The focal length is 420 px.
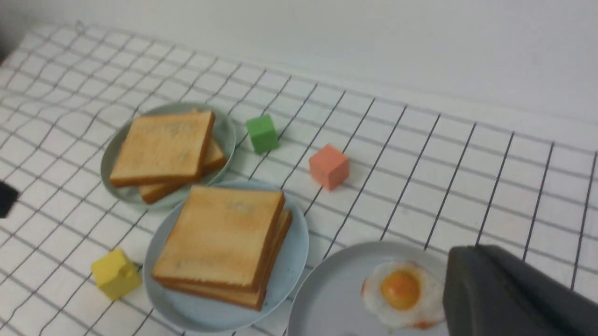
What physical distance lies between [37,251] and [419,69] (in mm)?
564

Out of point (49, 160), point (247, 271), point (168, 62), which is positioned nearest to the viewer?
point (247, 271)

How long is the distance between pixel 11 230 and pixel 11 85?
339 millimetres

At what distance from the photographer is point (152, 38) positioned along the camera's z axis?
2.627 ft

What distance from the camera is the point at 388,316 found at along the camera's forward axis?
1.388ft

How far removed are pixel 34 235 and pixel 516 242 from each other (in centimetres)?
58.8

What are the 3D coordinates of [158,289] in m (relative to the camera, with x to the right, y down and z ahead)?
(-0.165, 0.125, 0.469)

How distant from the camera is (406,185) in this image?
534 mm

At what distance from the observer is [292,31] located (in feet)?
2.144

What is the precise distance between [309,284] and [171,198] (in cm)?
22.8

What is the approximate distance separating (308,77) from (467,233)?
35.7 centimetres

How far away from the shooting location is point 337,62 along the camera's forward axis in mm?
664

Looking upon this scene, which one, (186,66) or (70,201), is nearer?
(70,201)

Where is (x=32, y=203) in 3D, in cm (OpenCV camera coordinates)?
(-37.8, 3.9, 58.6)

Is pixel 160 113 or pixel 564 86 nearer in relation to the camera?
pixel 564 86

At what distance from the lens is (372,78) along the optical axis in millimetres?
659

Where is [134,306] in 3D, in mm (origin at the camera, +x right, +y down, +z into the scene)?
(-191, 144, 469)

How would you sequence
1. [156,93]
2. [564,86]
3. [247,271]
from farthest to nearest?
[156,93], [564,86], [247,271]

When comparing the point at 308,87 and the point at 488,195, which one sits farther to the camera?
the point at 308,87

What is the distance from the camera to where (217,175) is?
1.811 ft

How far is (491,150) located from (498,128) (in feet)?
0.145

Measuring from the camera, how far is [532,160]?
0.535 metres

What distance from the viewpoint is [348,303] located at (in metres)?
0.441
